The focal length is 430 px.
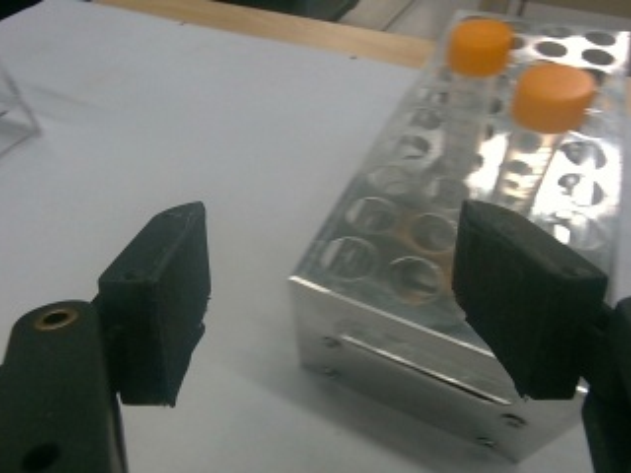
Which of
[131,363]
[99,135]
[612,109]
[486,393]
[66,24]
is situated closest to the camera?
[131,363]

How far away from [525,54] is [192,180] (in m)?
0.220

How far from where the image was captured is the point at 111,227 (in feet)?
0.869

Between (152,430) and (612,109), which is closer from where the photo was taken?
(152,430)

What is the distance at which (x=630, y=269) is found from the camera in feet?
0.790

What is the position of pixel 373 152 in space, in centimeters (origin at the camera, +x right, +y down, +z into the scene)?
(2.6, -3.8, 19.4)

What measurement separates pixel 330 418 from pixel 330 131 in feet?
0.690

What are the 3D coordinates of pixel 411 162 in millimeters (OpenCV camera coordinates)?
(42, -32, 189)

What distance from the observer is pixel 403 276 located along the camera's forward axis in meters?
0.148

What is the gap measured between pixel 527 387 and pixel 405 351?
74 mm

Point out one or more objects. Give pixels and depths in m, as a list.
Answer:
- metal rack (387, 296): 0.144 m

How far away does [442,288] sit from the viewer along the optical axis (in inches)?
5.67

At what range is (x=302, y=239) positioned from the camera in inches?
10.07

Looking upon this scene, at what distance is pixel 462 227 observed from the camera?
0.097 meters

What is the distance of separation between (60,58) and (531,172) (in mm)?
438

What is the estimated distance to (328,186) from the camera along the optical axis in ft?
0.938

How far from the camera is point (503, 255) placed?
0.083 meters

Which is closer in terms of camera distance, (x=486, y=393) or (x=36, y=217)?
(x=486, y=393)
